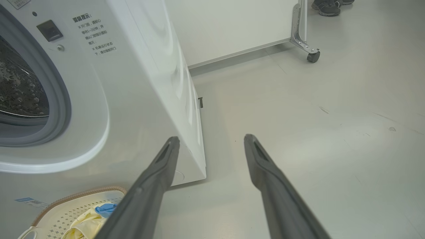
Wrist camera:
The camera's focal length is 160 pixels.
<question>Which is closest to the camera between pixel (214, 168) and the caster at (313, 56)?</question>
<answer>I'd say pixel (214, 168).</answer>
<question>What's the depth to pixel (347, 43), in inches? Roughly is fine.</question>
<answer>Approximately 33 inches.</answer>
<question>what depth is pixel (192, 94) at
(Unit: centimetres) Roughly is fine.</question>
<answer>It's about 61 centimetres away.</answer>
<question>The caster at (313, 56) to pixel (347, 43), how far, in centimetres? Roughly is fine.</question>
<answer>Roughly 25 centimetres in a straight line.</answer>
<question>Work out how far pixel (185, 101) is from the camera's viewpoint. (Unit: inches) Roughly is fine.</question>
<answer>It's 18 inches away.</answer>
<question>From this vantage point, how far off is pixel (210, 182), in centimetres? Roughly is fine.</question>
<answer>Around 49 centimetres.</answer>
